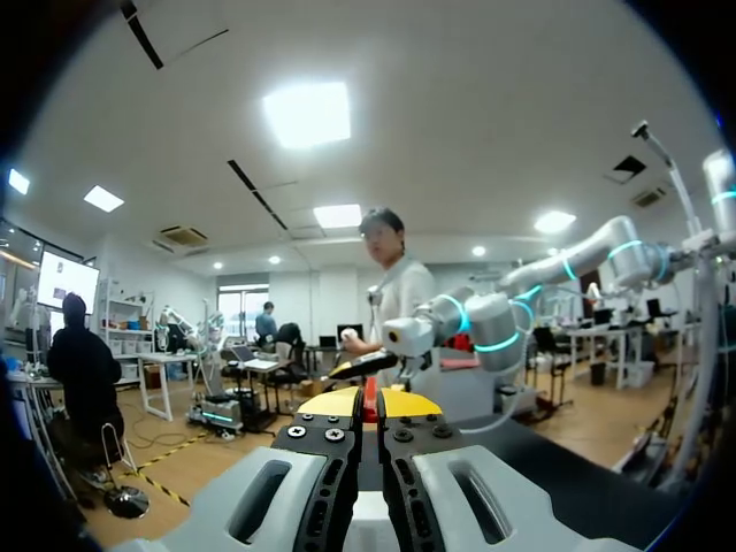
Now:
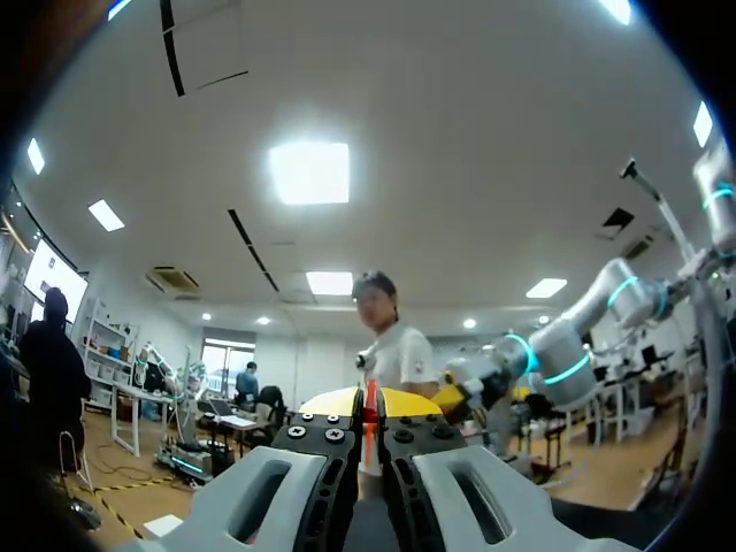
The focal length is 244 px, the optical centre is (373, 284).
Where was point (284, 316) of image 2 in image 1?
[295, 253]
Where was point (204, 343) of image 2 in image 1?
[218, 292]
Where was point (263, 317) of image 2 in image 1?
[274, 257]
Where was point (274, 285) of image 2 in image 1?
[282, 225]
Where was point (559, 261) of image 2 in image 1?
[568, 196]
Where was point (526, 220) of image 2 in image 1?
[534, 153]
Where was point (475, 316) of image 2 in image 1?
[484, 245]
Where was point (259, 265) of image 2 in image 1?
[265, 207]
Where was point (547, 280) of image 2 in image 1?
[555, 214]
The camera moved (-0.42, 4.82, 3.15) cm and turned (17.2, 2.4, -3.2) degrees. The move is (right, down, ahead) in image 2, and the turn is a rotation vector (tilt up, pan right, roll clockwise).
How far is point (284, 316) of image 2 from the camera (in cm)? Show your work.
Same point in image 1: (295, 253)
Lens distortion: small
Without the rotation = (295, 253) rotated by (-17.2, -2.4, 3.2) degrees = (283, 322)
Parallax in y = 322 - 316 = 6 px, too small to triangulate
Estimated depth: about 419.0 cm
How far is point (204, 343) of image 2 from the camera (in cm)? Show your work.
Same point in image 1: (218, 292)
Lens distortion: too large to triangulate
Estimated depth: about 488.7 cm
